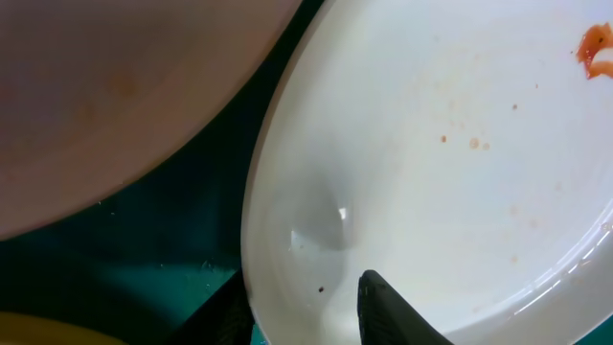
[request] What is the distance between the camera and pixel (87, 282)? Measure in centimetres.
[reply] 8.9 centimeters.
[request] I'd like the distance from the camera to pixel (389, 237). Measure in centimetres.
[reply] 11.5 centimeters.
[request] How far into the scene is pixel (165, 316), counting from the camera? Measure in centimetres.
[reply] 10.1 centimeters.
